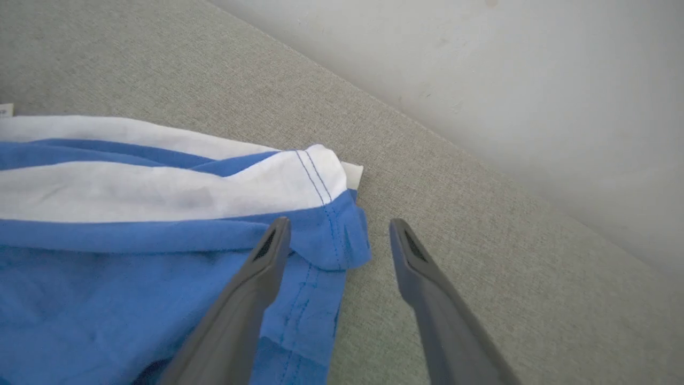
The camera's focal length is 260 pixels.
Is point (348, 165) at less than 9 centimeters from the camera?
No
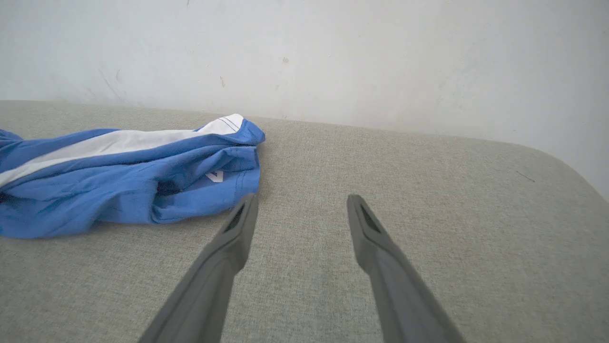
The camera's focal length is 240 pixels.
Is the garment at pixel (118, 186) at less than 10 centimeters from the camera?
No
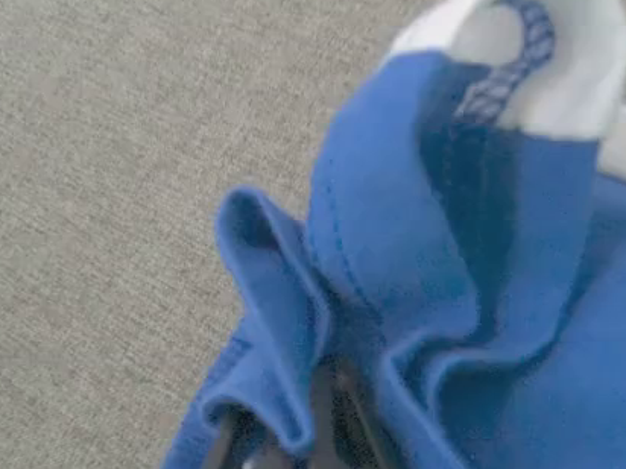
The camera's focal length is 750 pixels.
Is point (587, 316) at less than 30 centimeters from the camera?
Yes
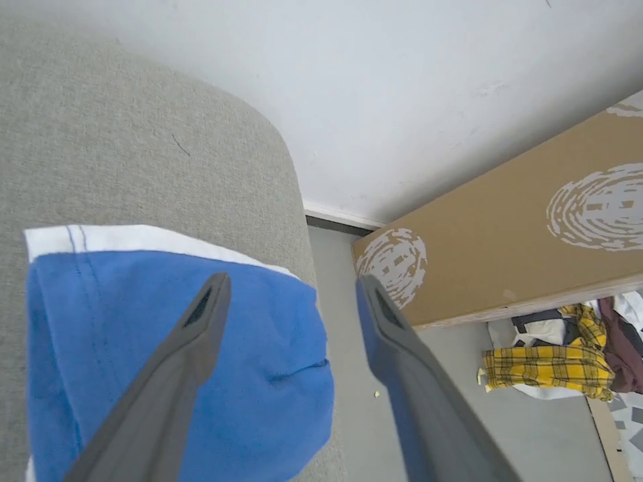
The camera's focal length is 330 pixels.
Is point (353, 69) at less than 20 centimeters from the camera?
No
